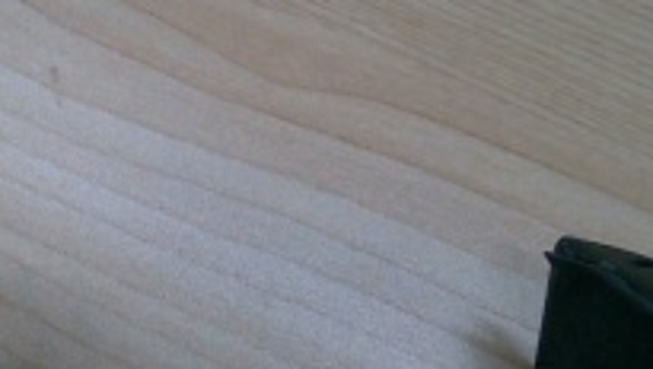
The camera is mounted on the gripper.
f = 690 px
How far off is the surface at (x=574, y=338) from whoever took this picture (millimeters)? Around 87 mm.
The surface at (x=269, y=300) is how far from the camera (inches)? Around 4.3 in.
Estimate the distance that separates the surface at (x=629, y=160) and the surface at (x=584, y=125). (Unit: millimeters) Around 10 mm.
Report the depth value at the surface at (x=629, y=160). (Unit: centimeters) Around 13.4 cm.
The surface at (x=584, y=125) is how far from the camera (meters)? Around 0.136 m.
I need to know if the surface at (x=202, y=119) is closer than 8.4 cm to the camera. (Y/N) N.
